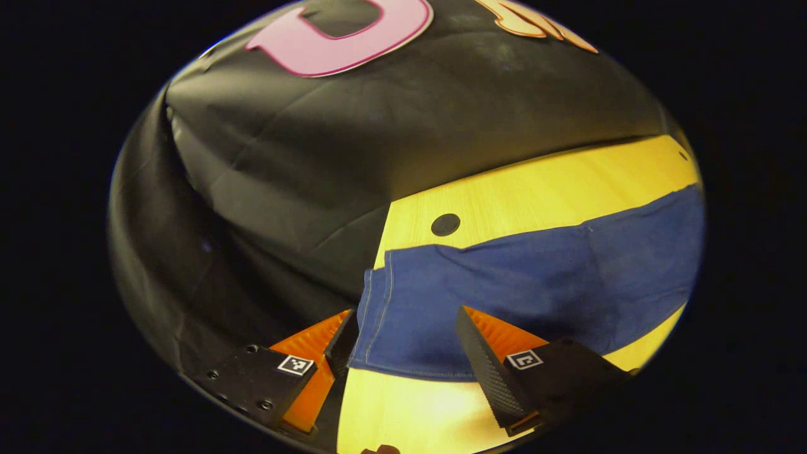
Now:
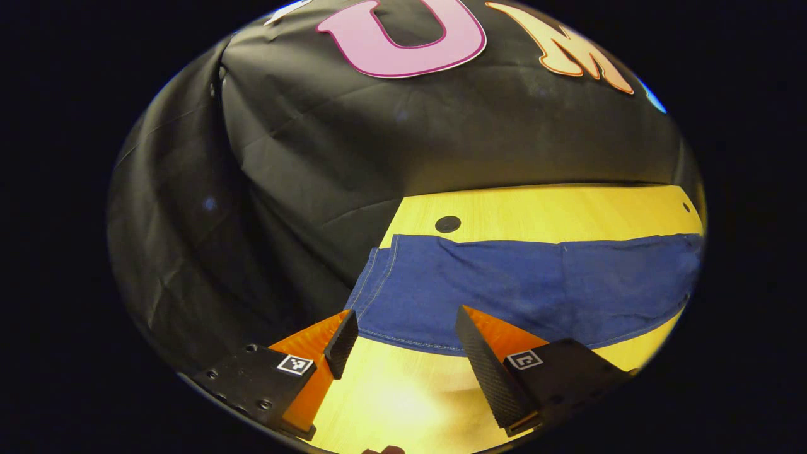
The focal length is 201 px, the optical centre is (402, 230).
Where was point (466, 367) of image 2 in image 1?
hidden
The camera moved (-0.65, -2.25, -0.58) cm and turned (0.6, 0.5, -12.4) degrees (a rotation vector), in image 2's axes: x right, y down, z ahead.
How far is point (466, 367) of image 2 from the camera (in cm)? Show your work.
Match in image 1: hidden, so can't triangulate
Estimated depth ≈ 19.0 cm
